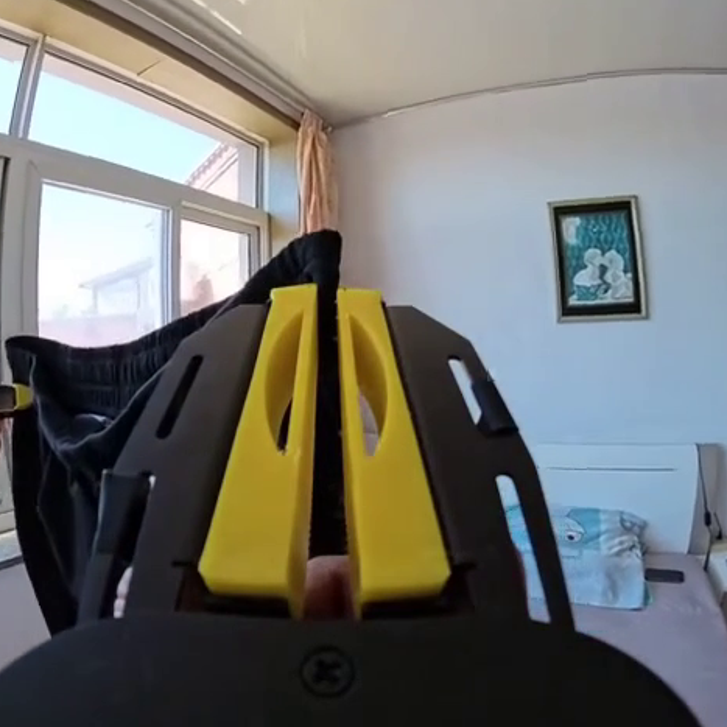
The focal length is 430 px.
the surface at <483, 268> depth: 277 cm.
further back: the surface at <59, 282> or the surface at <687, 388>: The surface at <687, 388>.
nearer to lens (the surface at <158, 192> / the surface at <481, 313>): The surface at <158, 192>.
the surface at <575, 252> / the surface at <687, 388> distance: 108 cm.
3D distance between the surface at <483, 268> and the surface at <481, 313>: 30 cm.
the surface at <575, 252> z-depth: 249 cm.
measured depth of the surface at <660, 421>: 228 cm.
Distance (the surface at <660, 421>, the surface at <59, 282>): 334 cm.
